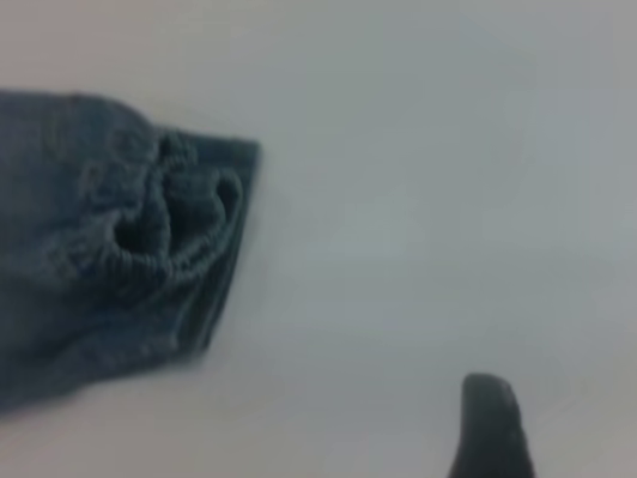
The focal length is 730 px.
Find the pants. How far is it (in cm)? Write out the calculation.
Pixel: (71, 319)
Endpoints: (129, 108), (129, 374)
Size in pixels = 374 - 108 = 266 px
Physical size ~ 18.2 cm
Distance from the camera = focal length * physical size / size in pixels = 730 * 18.2 / 266 = 49.9 cm
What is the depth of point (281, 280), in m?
0.50
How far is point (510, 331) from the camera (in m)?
0.47
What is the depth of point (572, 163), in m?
0.54
